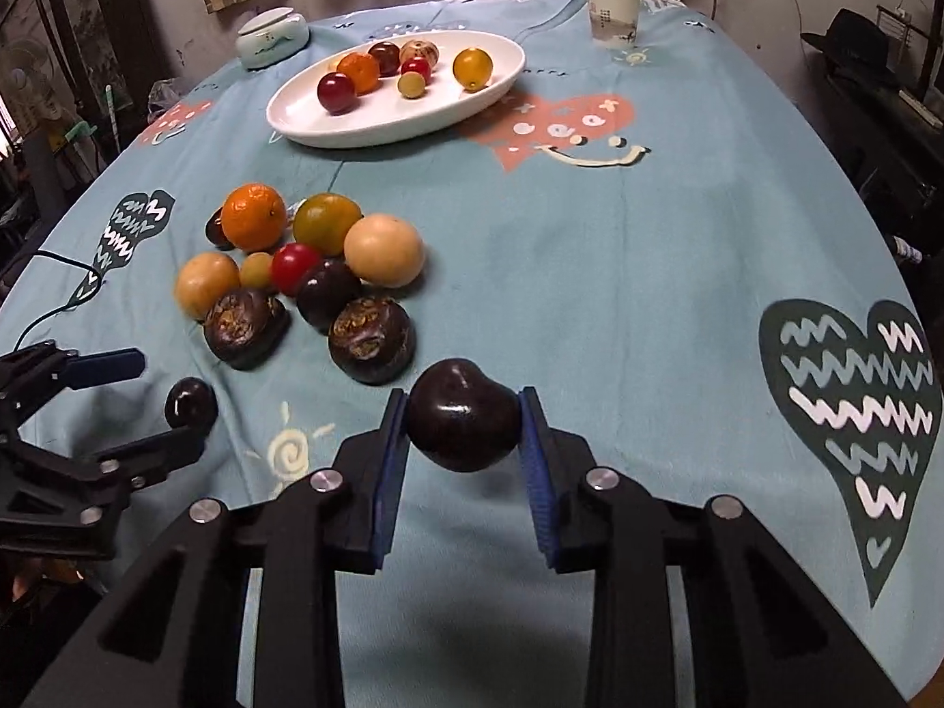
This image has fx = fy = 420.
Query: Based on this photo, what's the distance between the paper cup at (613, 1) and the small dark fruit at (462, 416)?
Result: 48.0 cm
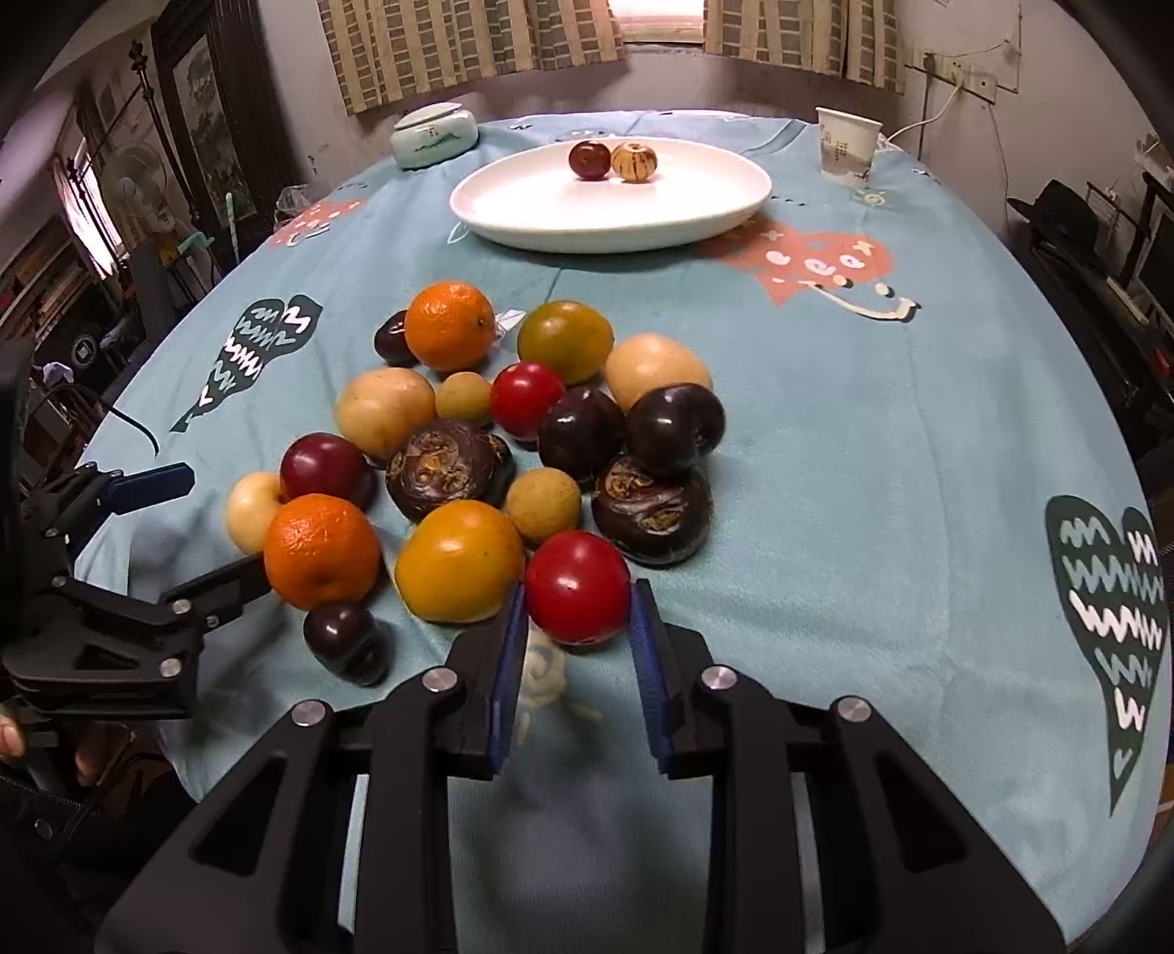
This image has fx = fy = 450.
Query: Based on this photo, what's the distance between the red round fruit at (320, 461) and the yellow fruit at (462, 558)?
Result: 8.1 cm
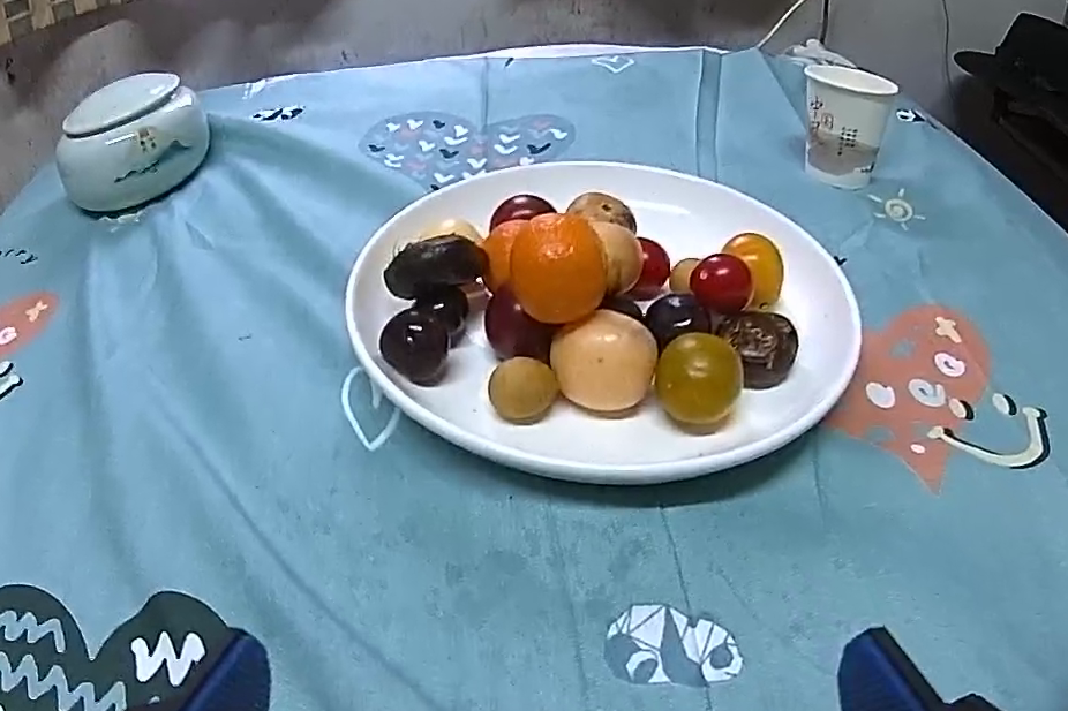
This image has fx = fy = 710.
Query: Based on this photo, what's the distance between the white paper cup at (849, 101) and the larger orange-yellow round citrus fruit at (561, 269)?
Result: 30.8 cm
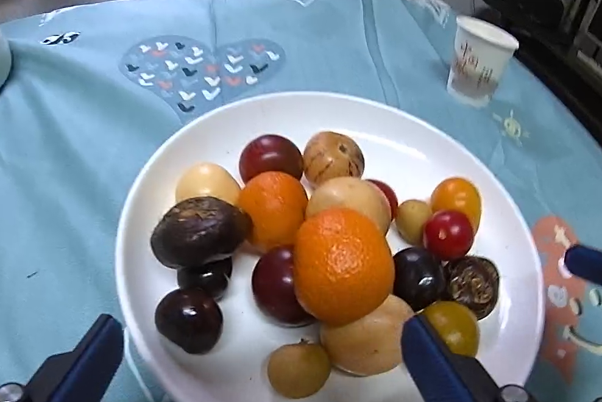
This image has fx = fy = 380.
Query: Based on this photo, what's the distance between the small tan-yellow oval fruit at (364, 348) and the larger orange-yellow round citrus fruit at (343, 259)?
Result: 4.9 cm
